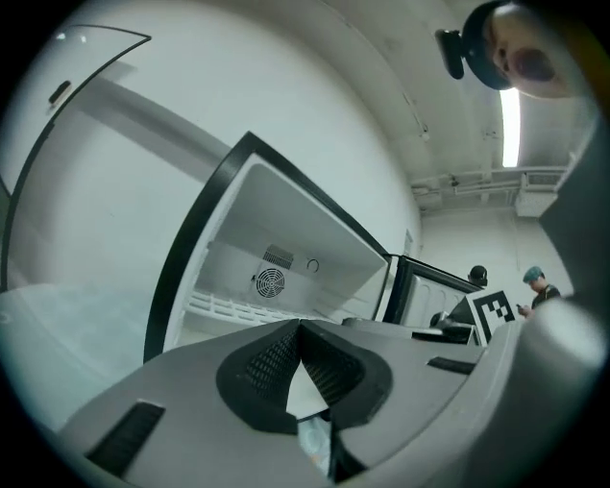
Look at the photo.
point column 394, row 204 camera distance (inches): 60.2
point column 198, row 253 camera distance (inches): 4.9
point column 295, row 197 camera distance (inches): 7.8
point column 198, row 290 camera distance (inches): 10.8
point column 180, row 278 camera distance (inches): 4.4
point column 389, row 218 camera distance (inches): 56.4
point column 202, row 238 camera distance (inches): 4.9
point column 389, row 218 to point column 198, row 253 straight line (inches): 66.3
